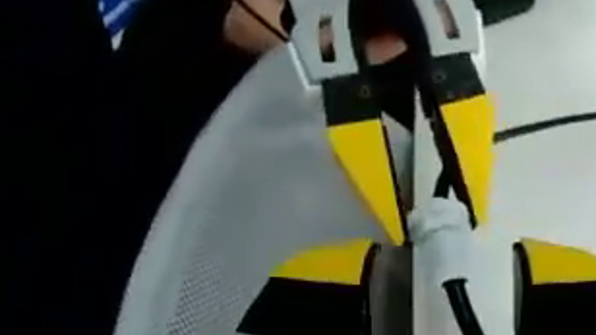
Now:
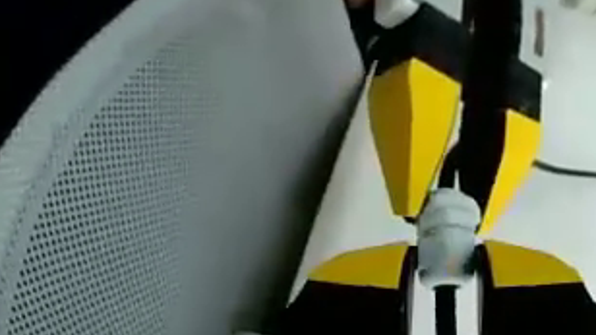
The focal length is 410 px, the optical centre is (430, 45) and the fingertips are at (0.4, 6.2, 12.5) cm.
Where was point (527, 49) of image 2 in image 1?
[439, 42]
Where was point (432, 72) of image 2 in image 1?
[350, 126]
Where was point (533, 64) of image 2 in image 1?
[451, 50]
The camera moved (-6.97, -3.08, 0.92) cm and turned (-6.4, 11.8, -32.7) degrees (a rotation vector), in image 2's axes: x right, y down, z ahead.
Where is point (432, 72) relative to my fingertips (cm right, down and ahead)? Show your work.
Match in image 1: (350, 126)
Lens distortion: small
Without the rotation = (350, 126) rotated by (6.4, -11.8, 32.7) degrees = (242, 2)
Parallax in x = 242 - 432 = -190 px
Pixels from centre = 242 - 430 = -188 px
Depth = (focal length * move right - pixels from centre * move ahead) / parallax = (410 * (-6.97) - (-188) * 0.92) / (-190) = (-2857.7 - (-172.96)) / (-190) = -2684.74 / (-190) = 14.1 cm
Right of the camera = (x - centre x) * depth / focal length = (432 - 430) * 14.1 / 410 = 0.1 cm
Down from the camera = (y - centre y) * depth / focal length = (72 - 45) * 14.1 / 410 = 0.9 cm
Offset = (right, down, depth) - fingertips = (0.1, 0.9, 14.1) - (0.4, 6.2, 12.5) = (-0.3, -5.3, 1.6) cm
Is that point where the fingertips would close? no
